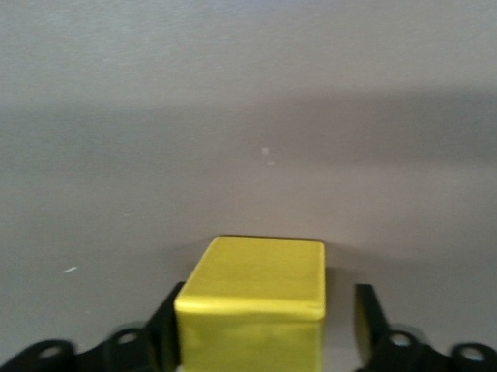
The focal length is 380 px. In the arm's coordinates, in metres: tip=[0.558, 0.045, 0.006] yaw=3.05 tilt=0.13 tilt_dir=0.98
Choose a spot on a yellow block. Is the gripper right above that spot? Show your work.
Yellow block: pixel (251, 303)
Going straight down, the gripper lands at: (277, 301)
Gap right in the image ≈ -0.003 m
Gap up in the image ≈ 0.023 m
Image right, in the arm's axes = (cos(yaw), sin(yaw)) = (cos(3.05), sin(3.05)) = (-0.996, 0.091)
Image up, in the arm's axes = (-sin(yaw), cos(yaw)) = (-0.091, -0.996)
Move = gap right * image right + gap up * image up = -0.003 * (-0.996, 0.091) + 0.023 * (-0.091, -0.996) = (0.001, -0.023) m
Target = tip + move = (0.558, 0.045) + (0.001, -0.023) = (0.559, 0.022) m
Length of the move = sqrt(0.001^2 + (-0.023)^2) = 0.023 m
Lined up (within 0.02 m)? 0.023 >= 0.02, so no
